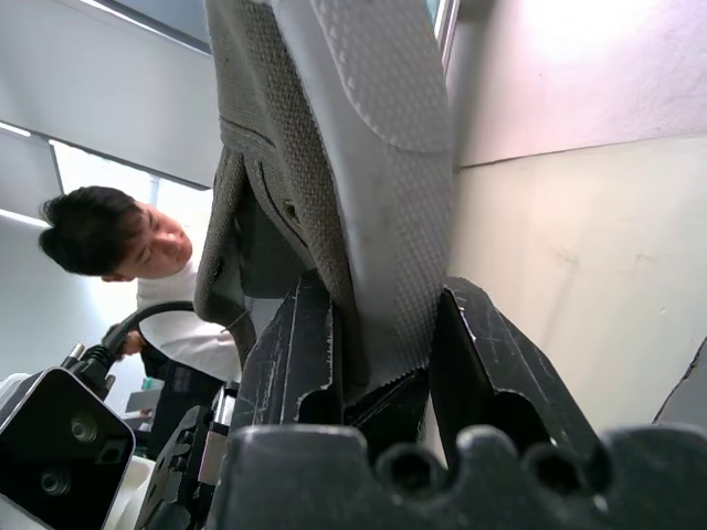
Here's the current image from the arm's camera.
camera depth of point (340,40) (millimeters):
69
range to point (418,309) (millimeters):
77
depth at point (338,94) (millimeters):
69
proximity winner point (540,160) vs point (355,94):
point (355,94)
camera-nearest of point (152,287) and point (349,505):
point (349,505)
